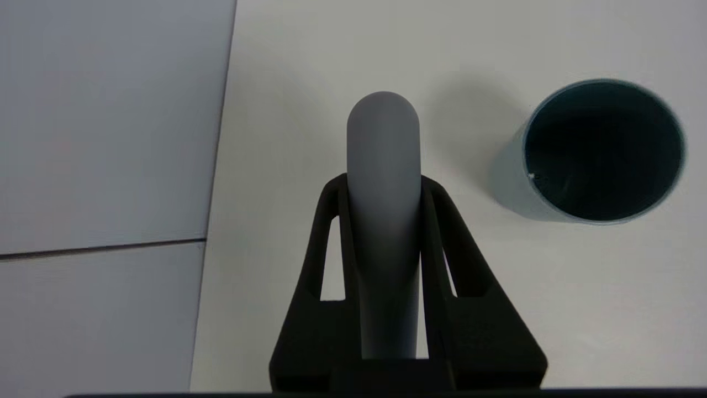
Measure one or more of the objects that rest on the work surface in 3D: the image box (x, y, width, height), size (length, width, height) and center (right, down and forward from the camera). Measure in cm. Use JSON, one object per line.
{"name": "teal plastic cup", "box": [489, 79, 197, 145], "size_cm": [7.4, 6.9, 10.7], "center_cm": [13.0, -2.0, 22.2]}

